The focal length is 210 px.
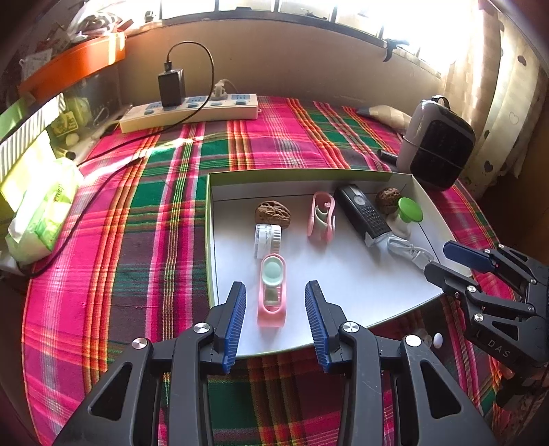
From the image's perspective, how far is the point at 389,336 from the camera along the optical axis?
0.14 meters

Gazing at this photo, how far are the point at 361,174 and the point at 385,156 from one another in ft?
0.46

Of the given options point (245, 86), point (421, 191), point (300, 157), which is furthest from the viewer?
point (245, 86)

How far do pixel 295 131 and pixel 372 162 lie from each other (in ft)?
0.42

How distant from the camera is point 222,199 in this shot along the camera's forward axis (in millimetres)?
197

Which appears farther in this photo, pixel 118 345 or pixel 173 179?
pixel 173 179

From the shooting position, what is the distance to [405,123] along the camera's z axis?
36.3cm

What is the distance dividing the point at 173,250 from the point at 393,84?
66.3 centimetres

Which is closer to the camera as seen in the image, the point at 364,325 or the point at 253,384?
the point at 253,384

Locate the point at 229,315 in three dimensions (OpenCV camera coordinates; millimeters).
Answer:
(-20, 36, 86)

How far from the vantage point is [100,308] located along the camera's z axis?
0.406 ft

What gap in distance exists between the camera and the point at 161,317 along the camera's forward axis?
0.433ft

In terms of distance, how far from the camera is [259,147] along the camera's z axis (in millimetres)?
263

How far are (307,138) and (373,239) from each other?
0.660ft

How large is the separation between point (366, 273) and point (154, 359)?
16.9cm

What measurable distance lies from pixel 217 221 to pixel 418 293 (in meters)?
0.20

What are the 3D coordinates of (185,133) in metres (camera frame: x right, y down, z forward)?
(-0.137, -0.152, 0.278)

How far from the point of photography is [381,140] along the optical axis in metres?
0.35

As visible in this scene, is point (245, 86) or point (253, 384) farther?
point (245, 86)

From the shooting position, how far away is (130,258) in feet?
0.51

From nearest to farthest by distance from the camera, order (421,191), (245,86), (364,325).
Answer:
(364,325), (421,191), (245,86)

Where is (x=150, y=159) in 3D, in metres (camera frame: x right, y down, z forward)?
(-0.165, -0.099, 0.235)

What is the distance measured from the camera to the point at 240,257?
0.548 feet
